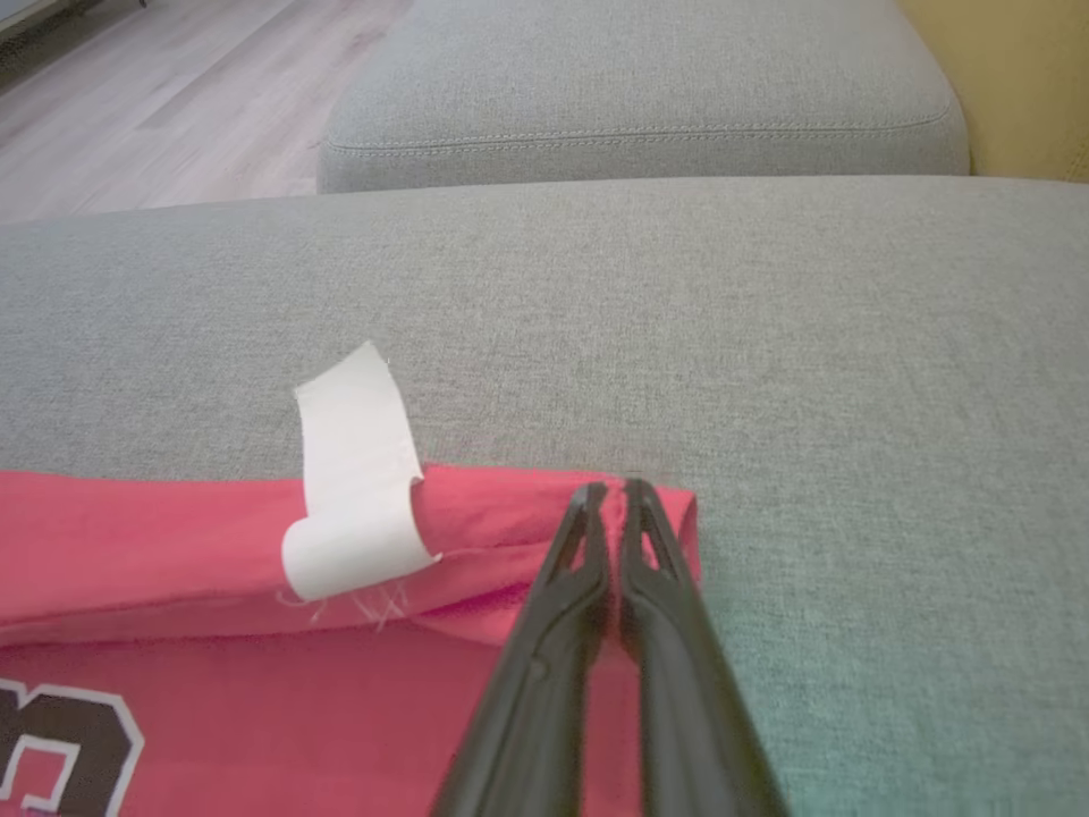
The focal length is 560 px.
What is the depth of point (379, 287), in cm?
24.4
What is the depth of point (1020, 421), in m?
0.18
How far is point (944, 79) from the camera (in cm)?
44.0
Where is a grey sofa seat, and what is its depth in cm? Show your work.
Position in the image: (512, 89)
Endpoints: (341, 97), (943, 79)
Span in pixels = sqrt((943 - 341)^2 + (97 - 79)^2) = 602 px
Real span: about 50.1 cm
Depth = focal length * real span / span in pixels = 560 * 50.1 / 602 = 46.6 cm
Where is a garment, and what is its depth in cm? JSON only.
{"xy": [346, 682], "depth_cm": 14.2}
